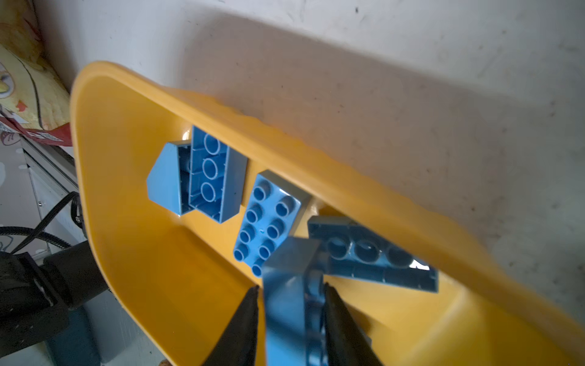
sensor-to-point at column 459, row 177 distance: 3.8 inches.
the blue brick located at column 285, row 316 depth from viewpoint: 3.3 inches.
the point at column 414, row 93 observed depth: 3.8 inches.
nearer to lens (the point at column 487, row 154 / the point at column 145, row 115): The point at column 487, row 154.
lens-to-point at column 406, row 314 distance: 4.8 inches.
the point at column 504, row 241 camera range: 3.7 inches.
